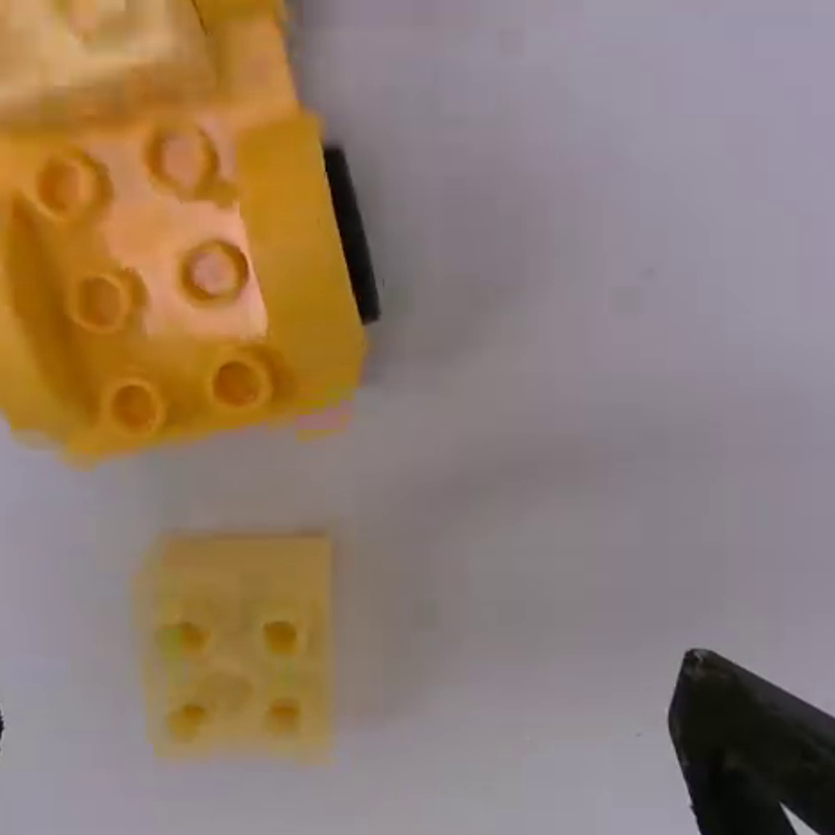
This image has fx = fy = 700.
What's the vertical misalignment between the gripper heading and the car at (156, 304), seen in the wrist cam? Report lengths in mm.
up by 46 millimeters
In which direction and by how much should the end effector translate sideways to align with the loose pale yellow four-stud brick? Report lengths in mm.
left by 16 millimeters
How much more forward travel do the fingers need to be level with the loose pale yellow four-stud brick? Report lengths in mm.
23 millimeters
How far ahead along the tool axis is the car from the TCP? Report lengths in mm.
28 millimeters
